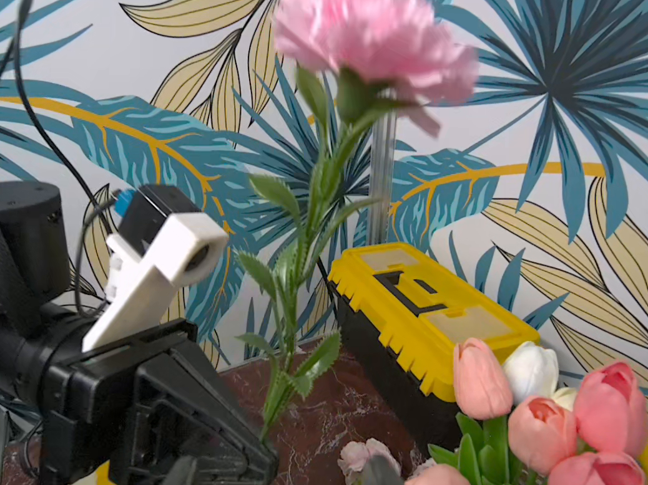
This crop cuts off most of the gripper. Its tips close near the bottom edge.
Operator: Under 9.4 inches from my fingertips to the pink bloom at 595,482?
Robot: Yes.
